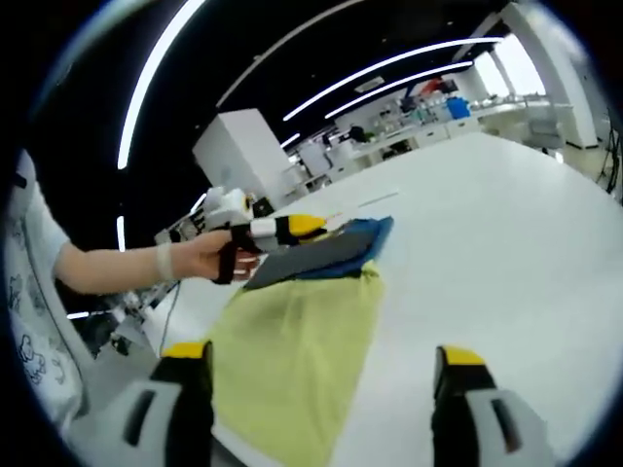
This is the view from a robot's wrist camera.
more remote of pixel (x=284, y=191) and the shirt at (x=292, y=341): pixel (x=284, y=191)
